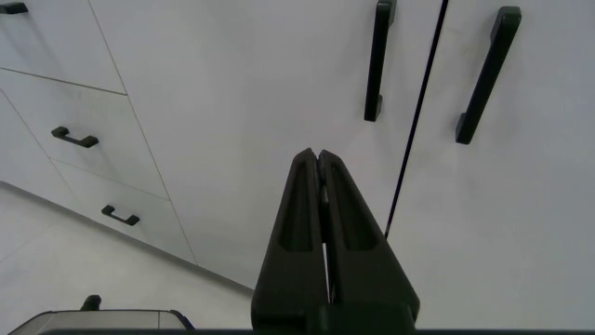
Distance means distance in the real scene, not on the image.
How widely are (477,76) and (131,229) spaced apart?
2.609ft

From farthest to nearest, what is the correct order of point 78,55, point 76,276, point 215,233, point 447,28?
1. point 76,276
2. point 215,233
3. point 78,55
4. point 447,28

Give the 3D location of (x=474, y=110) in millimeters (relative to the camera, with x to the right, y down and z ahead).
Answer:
(138, -44, 227)

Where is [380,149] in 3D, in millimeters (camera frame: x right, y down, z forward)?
(89, -20, 309)

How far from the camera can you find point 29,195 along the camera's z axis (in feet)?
3.35

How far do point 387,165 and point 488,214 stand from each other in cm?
11.2

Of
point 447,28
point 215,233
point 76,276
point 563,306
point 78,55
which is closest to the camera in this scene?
point 447,28

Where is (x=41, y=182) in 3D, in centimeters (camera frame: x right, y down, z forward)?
(-69.4, 3.8, 83.2)

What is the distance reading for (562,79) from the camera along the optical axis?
0.21 m

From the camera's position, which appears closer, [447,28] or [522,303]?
[447,28]

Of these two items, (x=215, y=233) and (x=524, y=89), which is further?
(x=215, y=233)

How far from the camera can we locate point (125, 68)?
1.338ft

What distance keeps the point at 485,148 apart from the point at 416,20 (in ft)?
0.42

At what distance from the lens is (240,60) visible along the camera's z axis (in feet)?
1.04

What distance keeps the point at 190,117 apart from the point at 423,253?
1.148 ft

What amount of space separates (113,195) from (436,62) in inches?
27.64

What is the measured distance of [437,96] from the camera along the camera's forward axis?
0.838ft

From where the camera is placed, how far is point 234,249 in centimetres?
58.1

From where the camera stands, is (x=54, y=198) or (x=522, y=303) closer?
(x=522, y=303)

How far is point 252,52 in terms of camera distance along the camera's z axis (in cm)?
30.6

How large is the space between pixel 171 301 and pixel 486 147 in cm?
76.0

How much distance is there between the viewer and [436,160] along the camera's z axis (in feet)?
0.96

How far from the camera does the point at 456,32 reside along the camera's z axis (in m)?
0.22
